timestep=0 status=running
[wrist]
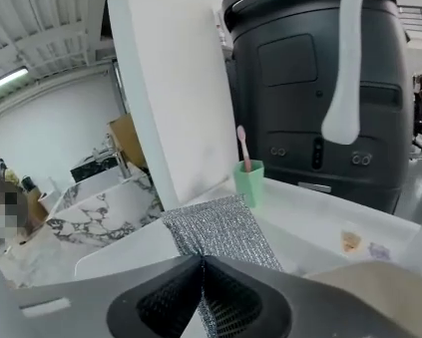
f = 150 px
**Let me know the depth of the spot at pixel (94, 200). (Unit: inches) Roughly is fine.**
Roughly 20 in.

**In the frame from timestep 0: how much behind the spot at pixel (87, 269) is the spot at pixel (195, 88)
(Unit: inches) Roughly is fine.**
Roughly 6 in.

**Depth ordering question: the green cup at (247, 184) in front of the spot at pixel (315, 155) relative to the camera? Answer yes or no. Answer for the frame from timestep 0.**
Yes.

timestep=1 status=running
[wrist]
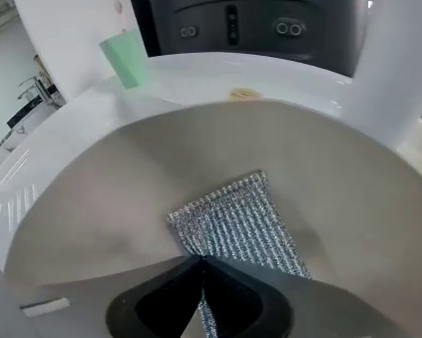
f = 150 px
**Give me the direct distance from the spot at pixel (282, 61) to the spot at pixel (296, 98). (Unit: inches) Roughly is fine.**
Roughly 2 in.

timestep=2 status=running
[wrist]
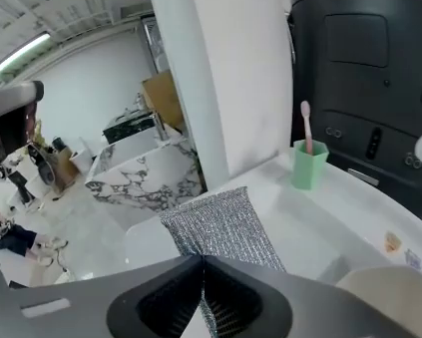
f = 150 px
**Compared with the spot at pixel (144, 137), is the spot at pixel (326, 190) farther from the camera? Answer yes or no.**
No.

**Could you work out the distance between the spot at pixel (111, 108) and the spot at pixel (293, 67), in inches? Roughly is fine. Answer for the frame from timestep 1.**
Roughly 13 in.

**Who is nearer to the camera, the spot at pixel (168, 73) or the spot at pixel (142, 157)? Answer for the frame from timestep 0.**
The spot at pixel (168, 73).

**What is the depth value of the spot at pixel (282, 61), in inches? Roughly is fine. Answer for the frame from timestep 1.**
Roughly 6 in.

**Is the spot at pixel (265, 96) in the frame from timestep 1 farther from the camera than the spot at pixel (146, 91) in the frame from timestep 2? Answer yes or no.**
No.

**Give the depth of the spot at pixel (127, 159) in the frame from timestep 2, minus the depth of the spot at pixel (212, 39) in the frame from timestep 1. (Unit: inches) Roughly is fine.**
25 in.

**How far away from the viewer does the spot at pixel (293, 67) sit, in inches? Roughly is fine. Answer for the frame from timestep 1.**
Roughly 6 in.

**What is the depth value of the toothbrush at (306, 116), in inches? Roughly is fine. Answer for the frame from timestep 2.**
Roughly 11 in.

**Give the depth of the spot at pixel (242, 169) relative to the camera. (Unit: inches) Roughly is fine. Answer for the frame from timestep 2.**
Roughly 16 in.

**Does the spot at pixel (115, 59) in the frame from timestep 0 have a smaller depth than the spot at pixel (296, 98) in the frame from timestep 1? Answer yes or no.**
No.

